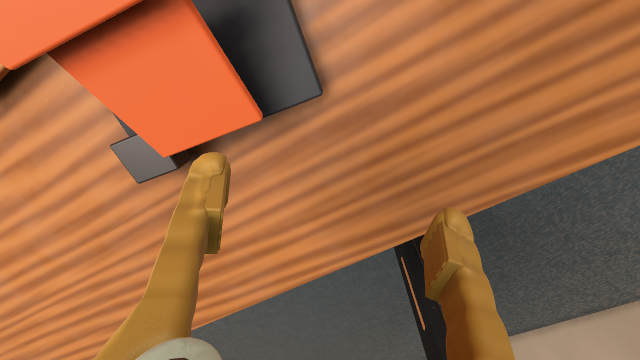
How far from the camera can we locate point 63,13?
0.367ft

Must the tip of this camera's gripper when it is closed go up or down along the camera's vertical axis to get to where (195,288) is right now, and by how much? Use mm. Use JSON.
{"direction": "down", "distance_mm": 17}

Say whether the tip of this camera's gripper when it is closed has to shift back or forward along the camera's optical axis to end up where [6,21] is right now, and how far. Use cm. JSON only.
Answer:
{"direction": "back", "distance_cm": 2.3}

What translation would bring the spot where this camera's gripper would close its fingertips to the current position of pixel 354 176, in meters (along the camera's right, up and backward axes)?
(0.025, 0.016, -0.105)

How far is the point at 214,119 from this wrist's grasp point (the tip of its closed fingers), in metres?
0.096

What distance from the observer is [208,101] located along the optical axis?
16.1 centimetres

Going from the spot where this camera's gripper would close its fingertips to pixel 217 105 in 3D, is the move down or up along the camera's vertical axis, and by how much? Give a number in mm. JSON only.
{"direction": "up", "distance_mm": 58}

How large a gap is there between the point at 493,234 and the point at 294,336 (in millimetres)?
1221

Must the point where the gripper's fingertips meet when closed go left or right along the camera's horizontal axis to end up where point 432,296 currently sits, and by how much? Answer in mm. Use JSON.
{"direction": "right", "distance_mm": 40}

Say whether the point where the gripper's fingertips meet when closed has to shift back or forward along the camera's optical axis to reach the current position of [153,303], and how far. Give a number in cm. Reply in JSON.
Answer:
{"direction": "back", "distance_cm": 7.5}

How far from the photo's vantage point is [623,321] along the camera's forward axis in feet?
4.248

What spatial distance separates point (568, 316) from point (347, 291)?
3.843ft

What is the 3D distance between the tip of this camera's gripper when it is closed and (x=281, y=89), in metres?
0.104

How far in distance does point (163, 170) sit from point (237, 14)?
12.4 cm

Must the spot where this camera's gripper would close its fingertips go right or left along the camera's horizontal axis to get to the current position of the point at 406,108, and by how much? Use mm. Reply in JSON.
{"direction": "right", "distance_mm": 63}

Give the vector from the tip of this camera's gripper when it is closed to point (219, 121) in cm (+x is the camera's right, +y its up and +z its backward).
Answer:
(-7.1, 5.0, -3.7)

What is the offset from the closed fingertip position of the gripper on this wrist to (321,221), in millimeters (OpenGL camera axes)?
(-4, -29, -128)

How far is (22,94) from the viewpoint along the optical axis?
22.1 centimetres

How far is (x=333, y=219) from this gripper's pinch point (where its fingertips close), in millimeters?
129

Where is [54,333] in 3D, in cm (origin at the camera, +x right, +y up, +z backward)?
(-36.7, -21.2, -36.8)
